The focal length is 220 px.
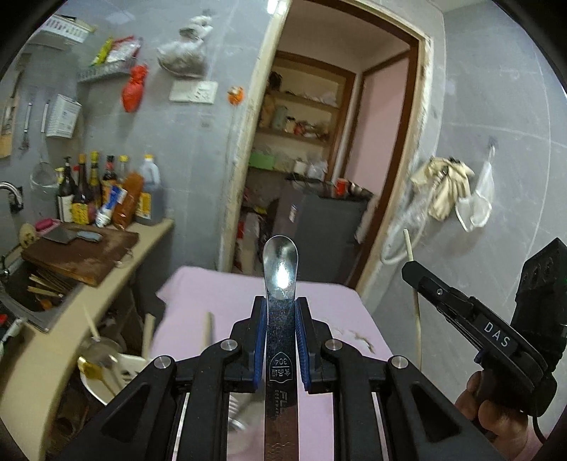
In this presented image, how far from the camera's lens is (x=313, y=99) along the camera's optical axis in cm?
169.0

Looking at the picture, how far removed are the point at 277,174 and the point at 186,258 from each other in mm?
1387

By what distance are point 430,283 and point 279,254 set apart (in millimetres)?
102

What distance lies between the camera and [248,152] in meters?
0.757

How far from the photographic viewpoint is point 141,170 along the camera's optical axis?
62.1cm

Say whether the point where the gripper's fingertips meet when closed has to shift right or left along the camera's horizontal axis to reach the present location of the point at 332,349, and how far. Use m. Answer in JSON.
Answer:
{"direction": "right", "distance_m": 0.020}

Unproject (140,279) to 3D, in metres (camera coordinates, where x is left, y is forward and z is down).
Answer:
(0.649, 0.860, 0.150)

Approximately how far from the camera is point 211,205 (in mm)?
791

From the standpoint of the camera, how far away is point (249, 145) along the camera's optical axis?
738mm

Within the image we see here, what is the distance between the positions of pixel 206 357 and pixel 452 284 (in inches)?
35.20

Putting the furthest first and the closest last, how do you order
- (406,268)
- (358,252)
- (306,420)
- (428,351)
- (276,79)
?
(276,79) > (358,252) > (428,351) > (306,420) > (406,268)

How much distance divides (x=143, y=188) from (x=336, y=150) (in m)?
1.739

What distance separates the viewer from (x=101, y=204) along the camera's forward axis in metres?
0.626

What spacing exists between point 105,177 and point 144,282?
50.7cm

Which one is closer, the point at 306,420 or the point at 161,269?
the point at 306,420

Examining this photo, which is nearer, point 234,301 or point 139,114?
point 234,301

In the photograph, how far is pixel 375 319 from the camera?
42.75 inches

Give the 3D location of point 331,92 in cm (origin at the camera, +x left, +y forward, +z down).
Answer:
(-51.4, 172.5, -153.8)

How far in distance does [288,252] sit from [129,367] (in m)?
0.214

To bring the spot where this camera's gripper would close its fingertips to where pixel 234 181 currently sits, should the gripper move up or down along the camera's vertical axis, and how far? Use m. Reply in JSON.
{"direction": "up", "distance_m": 0.277}

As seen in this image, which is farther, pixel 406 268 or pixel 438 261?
pixel 438 261

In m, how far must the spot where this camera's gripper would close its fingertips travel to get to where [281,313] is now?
0.023

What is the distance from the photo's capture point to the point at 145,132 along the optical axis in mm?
617

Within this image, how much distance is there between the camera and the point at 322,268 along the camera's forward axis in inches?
55.69

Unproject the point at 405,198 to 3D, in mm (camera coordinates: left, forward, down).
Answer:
(-570, 855, -222)

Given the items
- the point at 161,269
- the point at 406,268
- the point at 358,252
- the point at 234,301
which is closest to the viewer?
the point at 406,268

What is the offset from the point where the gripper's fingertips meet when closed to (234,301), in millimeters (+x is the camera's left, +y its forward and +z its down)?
(99, 332, 85)
